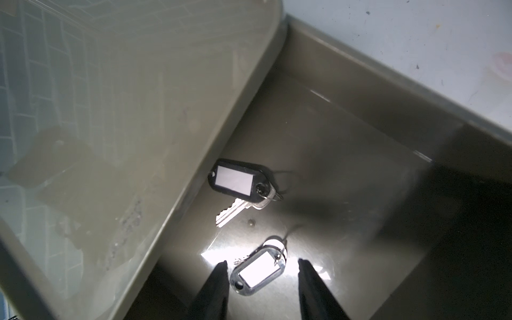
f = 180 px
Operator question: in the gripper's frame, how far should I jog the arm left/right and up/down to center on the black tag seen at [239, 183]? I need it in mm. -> 15 mm left, 20 mm up
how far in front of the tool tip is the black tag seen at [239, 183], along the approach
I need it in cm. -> around 4.7 cm
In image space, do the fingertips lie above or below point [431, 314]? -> above
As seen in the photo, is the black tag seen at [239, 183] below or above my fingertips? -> above
